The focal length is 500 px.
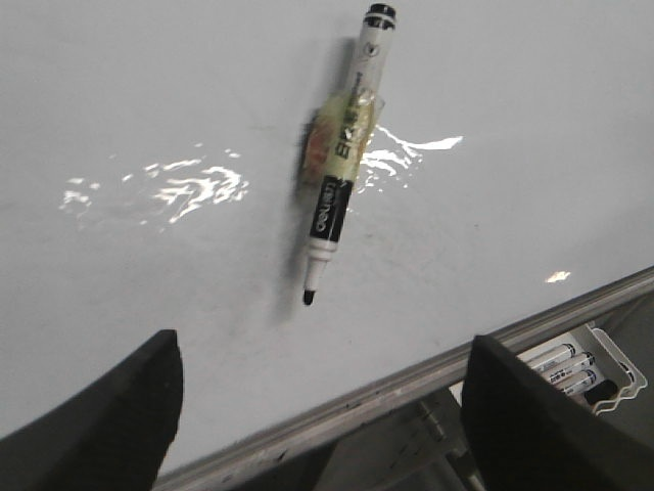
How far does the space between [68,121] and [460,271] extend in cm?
21.7

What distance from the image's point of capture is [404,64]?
0.869ft

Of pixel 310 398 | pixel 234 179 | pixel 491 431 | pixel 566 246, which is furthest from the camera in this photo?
pixel 566 246

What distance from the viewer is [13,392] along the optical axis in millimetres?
194

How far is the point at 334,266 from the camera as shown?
0.26 m

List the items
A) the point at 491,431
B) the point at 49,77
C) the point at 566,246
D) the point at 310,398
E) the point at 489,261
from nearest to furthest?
the point at 491,431
the point at 49,77
the point at 310,398
the point at 489,261
the point at 566,246

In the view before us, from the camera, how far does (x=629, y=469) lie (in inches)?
2.66

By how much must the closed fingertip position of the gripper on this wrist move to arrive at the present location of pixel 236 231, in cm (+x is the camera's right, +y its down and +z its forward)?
(-4.1, -3.0, 11.3)

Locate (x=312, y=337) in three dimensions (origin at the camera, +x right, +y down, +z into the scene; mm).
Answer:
(-8, 57, 256)

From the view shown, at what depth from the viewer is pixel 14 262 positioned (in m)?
0.19

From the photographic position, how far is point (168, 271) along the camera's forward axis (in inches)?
8.51

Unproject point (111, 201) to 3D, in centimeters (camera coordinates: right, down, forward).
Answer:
(-8.6, -1.0, 20.2)

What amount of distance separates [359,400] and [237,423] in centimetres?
6.8

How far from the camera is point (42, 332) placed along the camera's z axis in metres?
0.20

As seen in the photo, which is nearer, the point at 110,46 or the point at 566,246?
the point at 110,46

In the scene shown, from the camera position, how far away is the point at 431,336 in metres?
0.29

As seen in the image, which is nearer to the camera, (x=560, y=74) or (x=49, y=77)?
(x=49, y=77)

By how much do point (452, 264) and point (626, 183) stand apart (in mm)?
164

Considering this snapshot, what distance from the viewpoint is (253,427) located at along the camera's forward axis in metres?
0.25

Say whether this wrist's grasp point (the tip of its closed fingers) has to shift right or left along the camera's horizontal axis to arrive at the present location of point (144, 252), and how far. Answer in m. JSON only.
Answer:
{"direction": "left", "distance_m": 0.076}

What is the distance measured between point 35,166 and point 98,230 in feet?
0.11

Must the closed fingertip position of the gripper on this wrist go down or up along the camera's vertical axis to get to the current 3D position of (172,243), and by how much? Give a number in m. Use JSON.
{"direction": "up", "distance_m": 0.025}

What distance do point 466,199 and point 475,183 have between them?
0.01m

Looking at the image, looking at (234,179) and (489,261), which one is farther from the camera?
(489,261)

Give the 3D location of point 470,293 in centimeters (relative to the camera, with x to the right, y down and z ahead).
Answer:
(8.6, 4.1, 30.5)

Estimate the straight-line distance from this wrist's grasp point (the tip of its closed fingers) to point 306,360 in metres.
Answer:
0.14

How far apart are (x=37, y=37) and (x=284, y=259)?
133 millimetres
